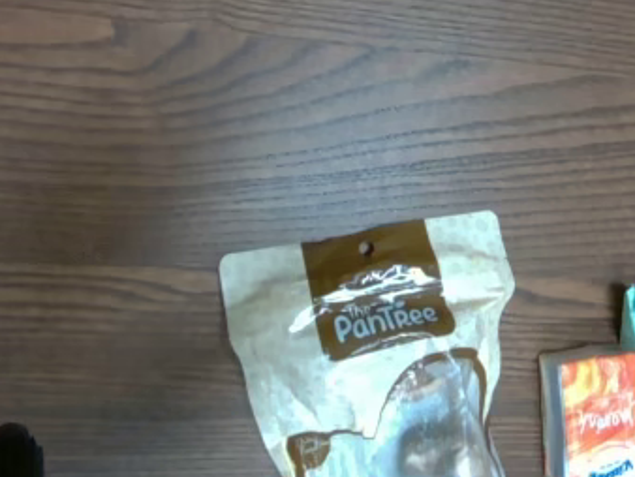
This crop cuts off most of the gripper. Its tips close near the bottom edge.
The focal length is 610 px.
The arm's lateral step to align the jaws with the red packet located at column 596, row 429 is 13.4 cm to the right.
Along the gripper's pointing direction, the snack packet located at column 365, row 308 lies ahead of the fingertips by 19.3 cm.
Centering the tool tip on the snack packet located at column 365, row 308 calls for a sideways translation of 0.7 cm to the right.
